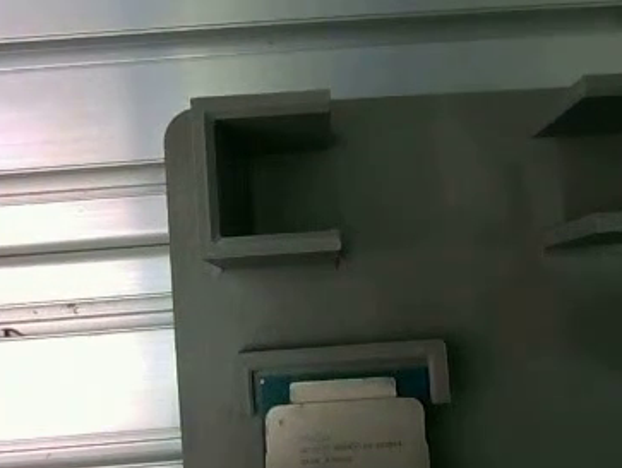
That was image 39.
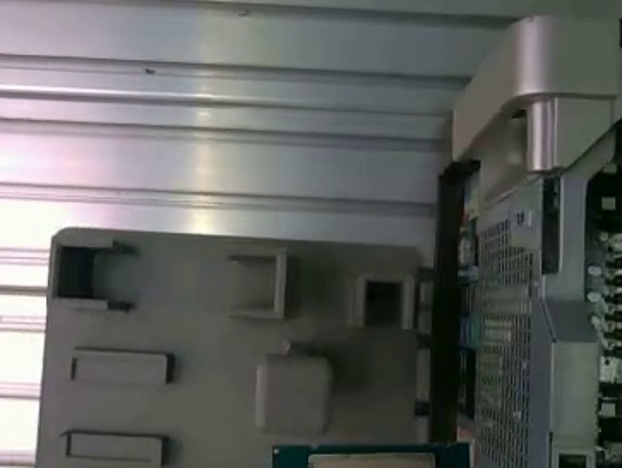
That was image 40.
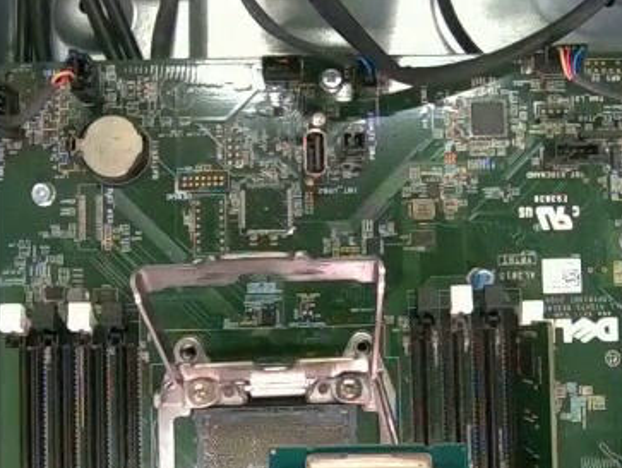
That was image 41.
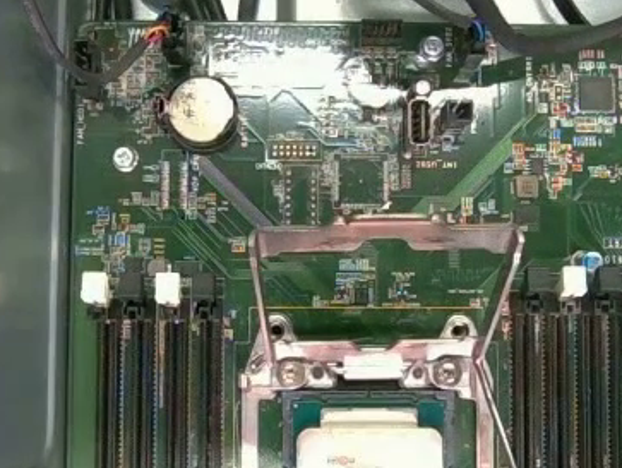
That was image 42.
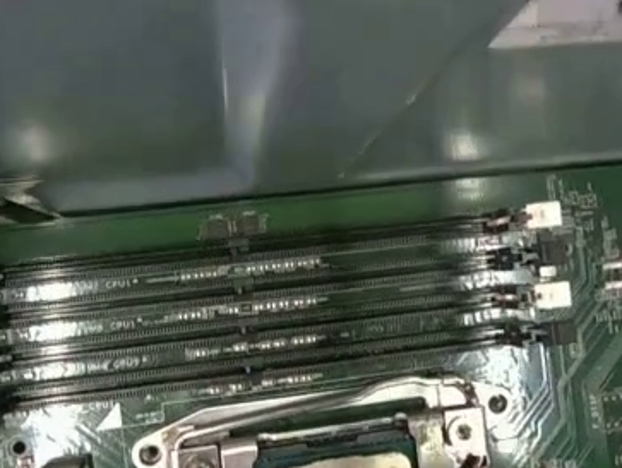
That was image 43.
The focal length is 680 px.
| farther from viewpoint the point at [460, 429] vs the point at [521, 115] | The point at [460, 429]. |
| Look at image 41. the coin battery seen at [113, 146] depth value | 220 millimeters. |
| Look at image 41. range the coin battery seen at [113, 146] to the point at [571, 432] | 175 millimeters. |
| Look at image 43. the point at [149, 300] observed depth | 178 millimeters. |
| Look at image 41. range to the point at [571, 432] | 215 millimeters. |
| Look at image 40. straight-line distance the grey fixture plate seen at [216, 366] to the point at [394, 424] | 110 millimeters. |
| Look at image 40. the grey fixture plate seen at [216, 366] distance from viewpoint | 393 millimeters. |
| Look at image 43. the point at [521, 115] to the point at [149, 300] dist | 105 millimeters. |
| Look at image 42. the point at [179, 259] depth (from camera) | 211 millimeters. |
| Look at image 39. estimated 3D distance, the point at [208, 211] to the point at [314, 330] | 54 millimeters. |
